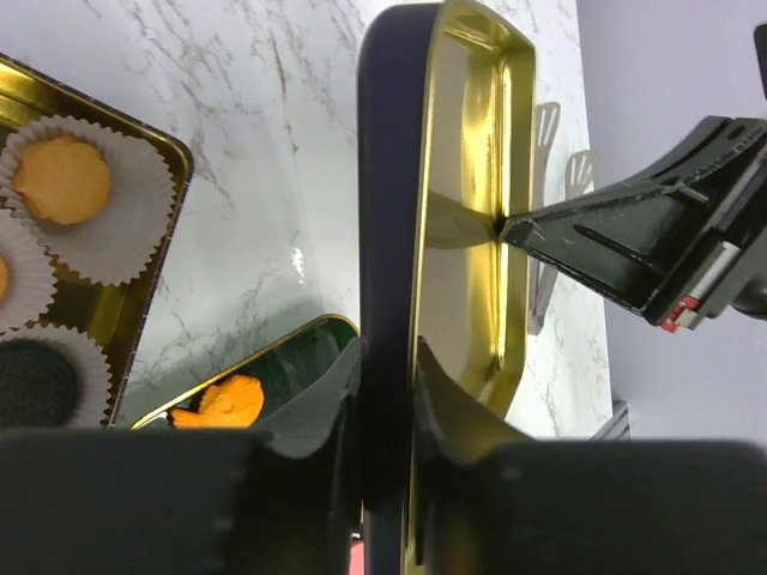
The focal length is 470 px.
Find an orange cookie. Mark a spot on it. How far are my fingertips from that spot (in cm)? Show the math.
Where the fingertips would meet: pixel (385, 347), depth ≈ 14.9 cm
Orange cookie: pixel (60, 177), depth ≈ 22.4 cm
Forward = object depth - fingertip depth = 22.4 - 14.9 = 7.5 cm
Right of the fingertips ≈ -15.7 cm
Down from the fingertips ≈ -7.2 cm
Straight-line distance = √(forward² + right² + down²) = √(7.5² + (-15.7)² + (-7.2)²) = 18.8 cm
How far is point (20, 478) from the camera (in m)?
0.033
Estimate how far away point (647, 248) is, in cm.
23.3
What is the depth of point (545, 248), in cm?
24.3
